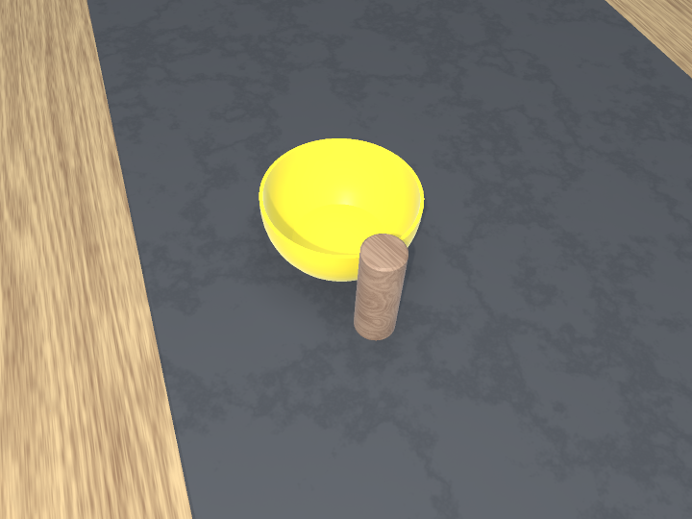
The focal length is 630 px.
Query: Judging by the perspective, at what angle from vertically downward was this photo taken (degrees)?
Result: 38
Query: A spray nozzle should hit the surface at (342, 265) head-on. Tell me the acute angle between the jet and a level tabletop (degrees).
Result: 3
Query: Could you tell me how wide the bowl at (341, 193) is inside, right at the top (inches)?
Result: 4.7
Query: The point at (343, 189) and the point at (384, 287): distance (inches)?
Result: 6.0
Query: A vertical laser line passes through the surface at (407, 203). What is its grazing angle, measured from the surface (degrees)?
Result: 17
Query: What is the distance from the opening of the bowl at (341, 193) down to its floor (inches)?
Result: 2.1
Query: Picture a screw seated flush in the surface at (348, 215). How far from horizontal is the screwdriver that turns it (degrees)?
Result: 90
